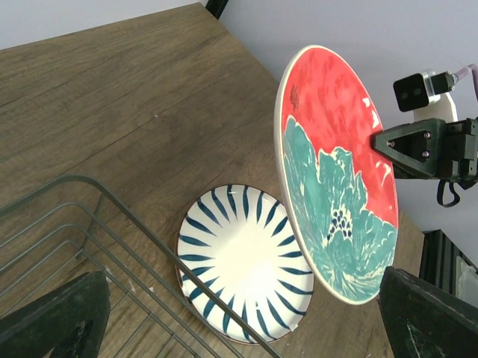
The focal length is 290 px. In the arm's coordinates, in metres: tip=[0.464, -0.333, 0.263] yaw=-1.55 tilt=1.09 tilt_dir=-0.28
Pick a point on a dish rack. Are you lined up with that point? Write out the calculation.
Dish rack: pixel (161, 324)
Spot straight below the gripper: (117, 342)
Offset right in the picture ≈ 0.040 m
Offset up in the picture ≈ 0.018 m
Picture right, in the arm's axes = (cos(yaw), sin(yaw)) = (cos(-1.55), sin(-1.55)) = (0.021, -1.000)
Picture up, in the arm's axes = (-sin(yaw), cos(yaw)) = (1.000, 0.021)
Move = offset right * picture right + offset up * picture up = 0.040 * (0.021, -1.000) + 0.018 * (1.000, 0.021) = (0.019, -0.040) m
Target = tip + move = (0.464, -0.333) + (0.019, -0.040) = (0.483, -0.373) m
Distance to move = sqrt(0.019^2 + (-0.040)^2) = 0.044 m
Lined up (within 0.02 m)? 0.044 >= 0.02, so no
